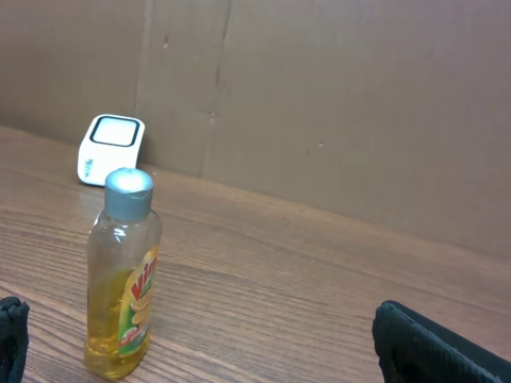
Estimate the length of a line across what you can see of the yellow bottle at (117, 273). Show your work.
Real size ≈ 4.4 cm
Opposite edges: (89, 270), (153, 277)
Size in pixels = sqrt((153 - 89)^2 + (277 - 270)^2) = 64 px
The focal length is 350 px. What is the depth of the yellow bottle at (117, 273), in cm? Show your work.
Distance = focal length * real size / size in pixels = 350 * 4.4 / 64 = 24.1 cm
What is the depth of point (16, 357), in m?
0.090
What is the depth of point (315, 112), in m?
0.565
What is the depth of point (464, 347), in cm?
6.7
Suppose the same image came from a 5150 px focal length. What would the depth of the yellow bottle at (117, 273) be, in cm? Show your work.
Distance = focal length * real size / size in pixels = 5150 * 4.4 / 64 = 354.1 cm
